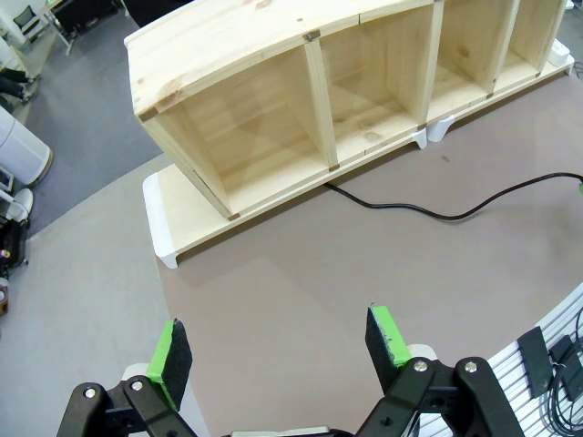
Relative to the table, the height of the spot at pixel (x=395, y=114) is seven centimetres.
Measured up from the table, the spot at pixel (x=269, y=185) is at seven centimetres.
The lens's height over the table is fifty-four centimetres.
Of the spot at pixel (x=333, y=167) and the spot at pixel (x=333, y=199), the spot at pixel (x=333, y=199) is lower.
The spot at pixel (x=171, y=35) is thirty-four centimetres above the table.
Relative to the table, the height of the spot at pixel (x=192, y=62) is thirty-four centimetres.
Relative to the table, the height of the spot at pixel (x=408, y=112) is seven centimetres.
